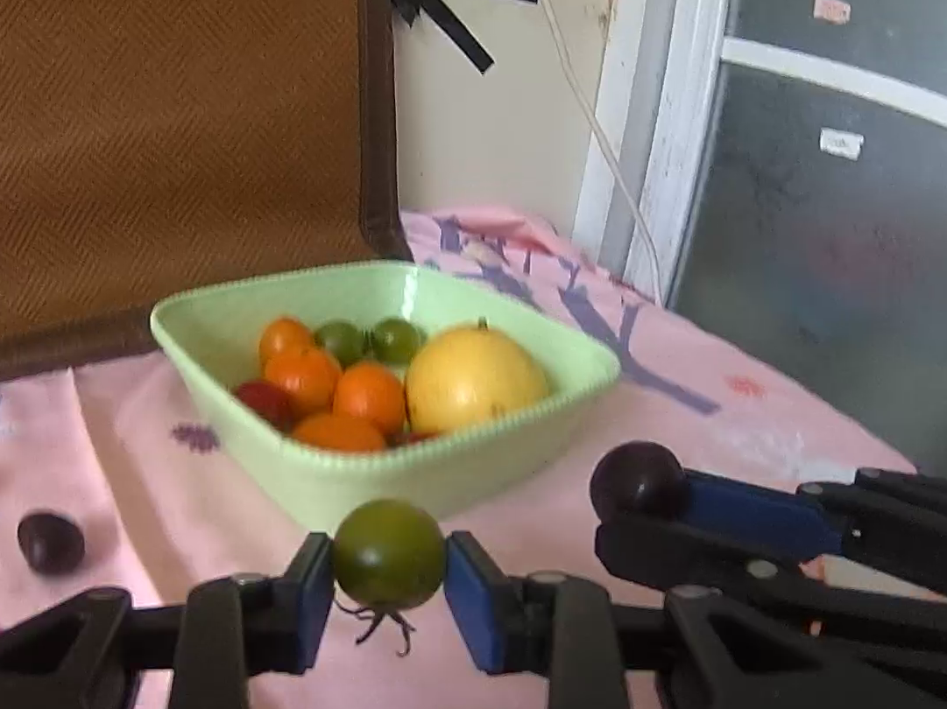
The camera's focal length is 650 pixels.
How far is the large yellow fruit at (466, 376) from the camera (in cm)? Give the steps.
True size ≈ 5.7 cm
Edges: (404, 395), (533, 356)
Apparent size = √((533 - 404)² + (395 - 356)²) = 135 px
Distance = focal length × true size / apparent size = 650 × 5.7 / 135 = 27.4 cm
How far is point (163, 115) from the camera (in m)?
0.394
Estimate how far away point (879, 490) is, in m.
0.153
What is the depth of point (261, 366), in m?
0.331
